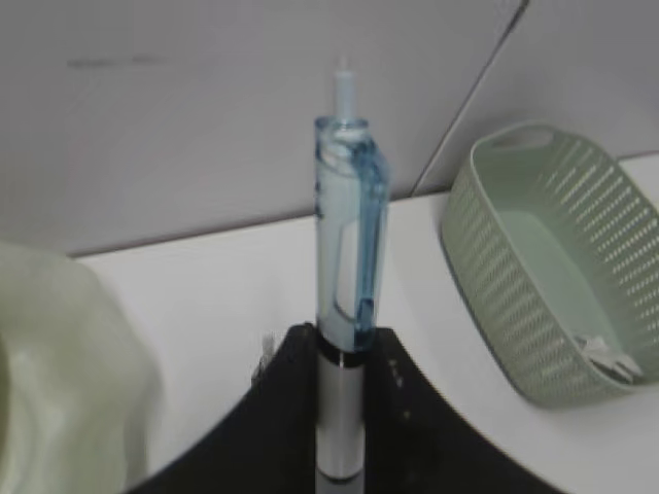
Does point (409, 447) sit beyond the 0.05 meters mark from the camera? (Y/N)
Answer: Y
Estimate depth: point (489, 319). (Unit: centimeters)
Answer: 39.3 centimeters
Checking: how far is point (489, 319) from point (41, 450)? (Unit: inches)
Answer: 12.2 inches
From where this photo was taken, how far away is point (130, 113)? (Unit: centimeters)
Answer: 28.0 centimeters
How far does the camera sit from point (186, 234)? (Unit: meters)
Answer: 0.402 meters
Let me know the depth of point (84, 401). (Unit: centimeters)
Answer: 30.4 centimeters
